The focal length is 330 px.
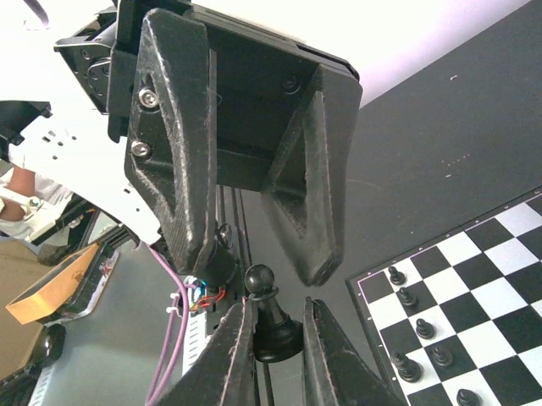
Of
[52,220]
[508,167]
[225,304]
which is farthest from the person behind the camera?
[52,220]

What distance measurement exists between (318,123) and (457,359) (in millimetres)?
274

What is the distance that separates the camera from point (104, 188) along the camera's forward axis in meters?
0.400

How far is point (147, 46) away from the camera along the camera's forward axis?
0.102m

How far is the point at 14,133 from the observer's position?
0.360m

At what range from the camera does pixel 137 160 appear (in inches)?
5.02

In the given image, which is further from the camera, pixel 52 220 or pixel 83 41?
pixel 52 220

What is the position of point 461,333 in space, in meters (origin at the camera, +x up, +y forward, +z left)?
(-0.116, 0.293, -0.173)

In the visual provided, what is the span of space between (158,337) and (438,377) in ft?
1.381

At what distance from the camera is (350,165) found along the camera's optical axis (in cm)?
56.0

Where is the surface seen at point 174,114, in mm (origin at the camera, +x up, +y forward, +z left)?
(24, 89, 25)

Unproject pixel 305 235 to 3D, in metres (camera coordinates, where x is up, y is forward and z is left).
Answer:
(-0.010, 0.106, -0.012)

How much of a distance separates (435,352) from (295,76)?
0.921 feet

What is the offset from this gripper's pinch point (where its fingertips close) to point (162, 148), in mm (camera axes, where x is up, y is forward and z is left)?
(55, 33, 44)

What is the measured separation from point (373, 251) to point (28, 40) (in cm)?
40.6

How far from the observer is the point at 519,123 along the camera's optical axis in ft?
1.392

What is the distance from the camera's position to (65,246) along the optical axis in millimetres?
1397

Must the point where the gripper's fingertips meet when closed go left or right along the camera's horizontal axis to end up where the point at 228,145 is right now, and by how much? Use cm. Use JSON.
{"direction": "left", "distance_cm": 2.0}

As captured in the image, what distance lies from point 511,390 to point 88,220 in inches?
51.80

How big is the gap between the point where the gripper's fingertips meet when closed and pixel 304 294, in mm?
353

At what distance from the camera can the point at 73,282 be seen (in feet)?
2.334

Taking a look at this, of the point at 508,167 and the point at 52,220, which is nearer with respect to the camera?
the point at 508,167

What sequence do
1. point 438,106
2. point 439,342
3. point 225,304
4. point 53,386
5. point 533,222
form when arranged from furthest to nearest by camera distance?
point 53,386 > point 438,106 > point 225,304 > point 533,222 > point 439,342

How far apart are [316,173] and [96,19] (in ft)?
0.781

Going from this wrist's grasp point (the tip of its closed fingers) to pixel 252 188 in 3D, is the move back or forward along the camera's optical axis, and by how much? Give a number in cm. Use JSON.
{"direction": "forward", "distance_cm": 6.8}

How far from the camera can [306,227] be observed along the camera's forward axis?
0.372 ft

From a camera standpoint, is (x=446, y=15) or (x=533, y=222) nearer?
(x=533, y=222)
